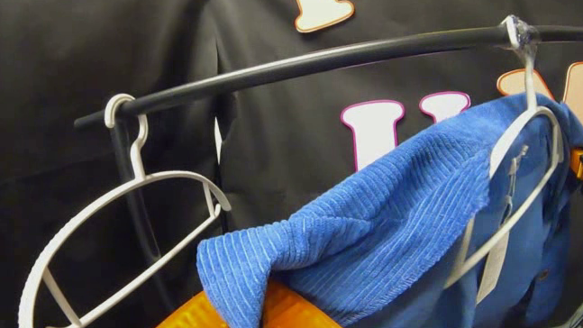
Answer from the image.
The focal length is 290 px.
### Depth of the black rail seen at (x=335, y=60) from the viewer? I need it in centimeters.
19.4 centimeters.

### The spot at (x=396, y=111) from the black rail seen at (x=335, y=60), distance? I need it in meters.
0.526 meters.

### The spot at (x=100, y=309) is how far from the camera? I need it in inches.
6.2 inches.

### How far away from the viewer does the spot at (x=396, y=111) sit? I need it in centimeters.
66.5 centimeters.

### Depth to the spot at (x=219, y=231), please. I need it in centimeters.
80.0 centimeters.

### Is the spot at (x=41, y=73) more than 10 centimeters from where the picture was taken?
Yes.

